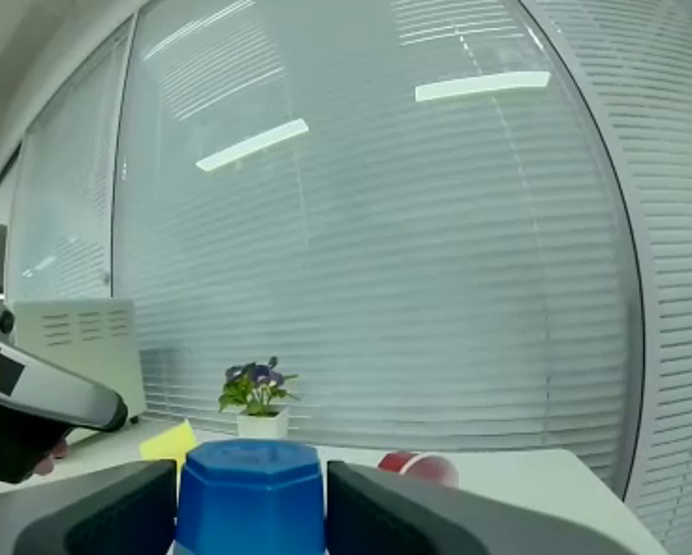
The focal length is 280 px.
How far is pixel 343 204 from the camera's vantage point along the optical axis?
49.7 cm

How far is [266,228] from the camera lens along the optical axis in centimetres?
52.2

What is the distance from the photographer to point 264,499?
0.208ft

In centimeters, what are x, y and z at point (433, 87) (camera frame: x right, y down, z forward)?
(17.0, -33.3, 48.8)

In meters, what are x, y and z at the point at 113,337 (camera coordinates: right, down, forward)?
(-0.427, 0.105, 0.404)

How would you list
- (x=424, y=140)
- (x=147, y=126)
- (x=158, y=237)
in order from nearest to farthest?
(x=424, y=140) < (x=158, y=237) < (x=147, y=126)

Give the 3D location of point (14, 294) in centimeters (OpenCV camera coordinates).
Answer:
(-155.5, 1.6, 76.6)

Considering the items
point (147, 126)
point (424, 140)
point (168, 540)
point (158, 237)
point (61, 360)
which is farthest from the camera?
point (147, 126)

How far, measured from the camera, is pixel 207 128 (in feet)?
1.93

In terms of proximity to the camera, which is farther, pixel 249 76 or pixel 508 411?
pixel 249 76

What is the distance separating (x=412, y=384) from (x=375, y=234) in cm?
24.2

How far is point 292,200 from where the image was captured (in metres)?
0.52

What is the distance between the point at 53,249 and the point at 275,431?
42.49 inches

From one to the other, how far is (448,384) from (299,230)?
34.8cm

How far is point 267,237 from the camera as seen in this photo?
1.698ft

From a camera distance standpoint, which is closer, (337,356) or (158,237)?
(337,356)

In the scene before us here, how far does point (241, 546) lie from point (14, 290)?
1.69m

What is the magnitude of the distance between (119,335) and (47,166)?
115.9cm

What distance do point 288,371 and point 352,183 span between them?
34.4 centimetres

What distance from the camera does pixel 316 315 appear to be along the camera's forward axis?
478 millimetres

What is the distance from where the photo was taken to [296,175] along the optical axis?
0.52 metres

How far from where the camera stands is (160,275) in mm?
562
